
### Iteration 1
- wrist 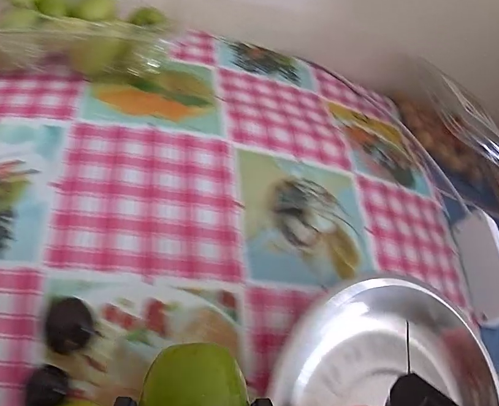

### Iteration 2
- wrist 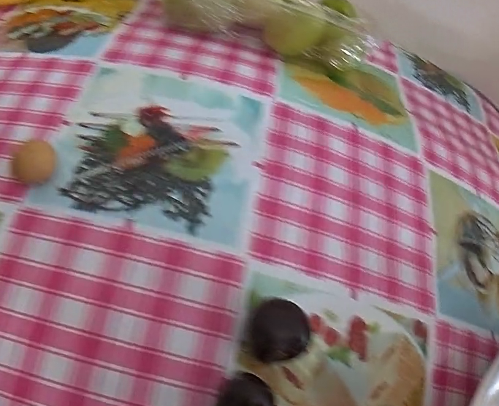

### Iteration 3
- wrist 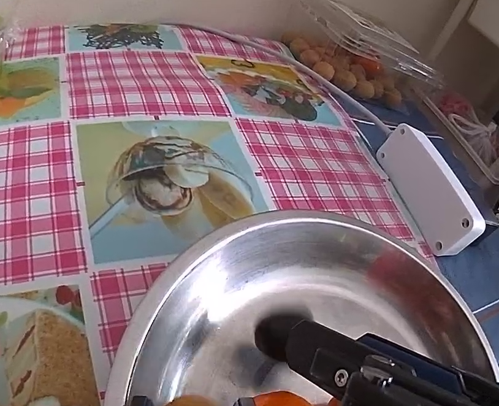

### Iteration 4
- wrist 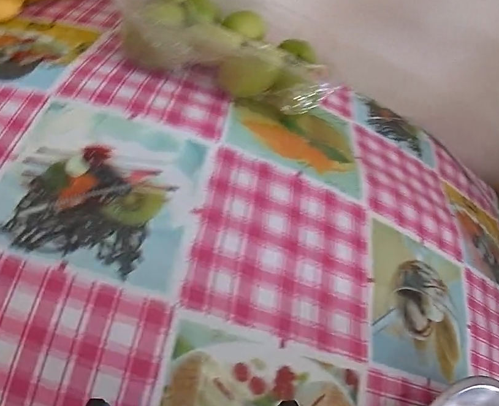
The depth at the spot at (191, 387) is 16.2 cm.
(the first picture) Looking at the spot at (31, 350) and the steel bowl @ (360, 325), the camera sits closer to the spot at (31, 350).
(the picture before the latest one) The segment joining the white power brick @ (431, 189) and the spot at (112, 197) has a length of 24.9 cm.
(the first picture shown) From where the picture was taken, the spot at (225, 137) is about 30.9 cm away.
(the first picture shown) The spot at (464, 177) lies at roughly 48.1 cm from the camera.
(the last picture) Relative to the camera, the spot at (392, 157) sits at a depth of 36.8 cm.
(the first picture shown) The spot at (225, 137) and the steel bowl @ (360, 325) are 17.9 cm apart.
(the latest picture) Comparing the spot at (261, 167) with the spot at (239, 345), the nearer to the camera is the spot at (239, 345).
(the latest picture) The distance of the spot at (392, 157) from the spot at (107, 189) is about 28.1 cm.
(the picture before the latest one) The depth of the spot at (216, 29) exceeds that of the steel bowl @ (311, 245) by 20.8 cm.
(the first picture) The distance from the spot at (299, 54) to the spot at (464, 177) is 27.7 cm.
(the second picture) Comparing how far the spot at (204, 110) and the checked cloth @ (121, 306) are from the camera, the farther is the spot at (204, 110).
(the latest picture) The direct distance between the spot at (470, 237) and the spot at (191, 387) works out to 33.0 cm.
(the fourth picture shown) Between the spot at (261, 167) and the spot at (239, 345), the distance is 13.0 cm.
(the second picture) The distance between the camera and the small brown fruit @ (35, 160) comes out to 17.1 cm.
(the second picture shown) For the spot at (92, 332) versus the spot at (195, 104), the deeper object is the spot at (195, 104).
